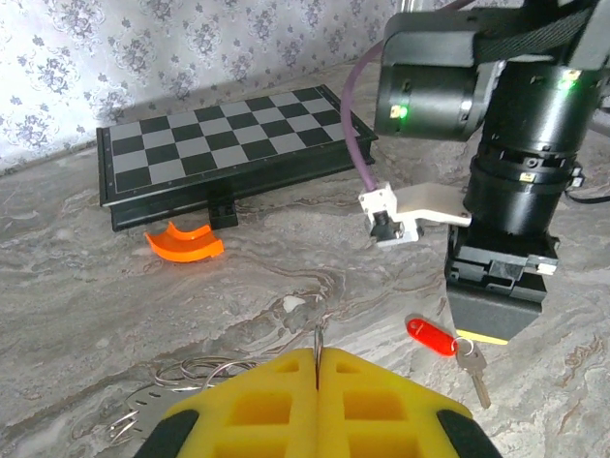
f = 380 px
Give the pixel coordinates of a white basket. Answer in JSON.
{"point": null}
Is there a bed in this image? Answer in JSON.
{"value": false}
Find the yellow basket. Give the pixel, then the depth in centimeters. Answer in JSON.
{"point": null, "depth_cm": null}
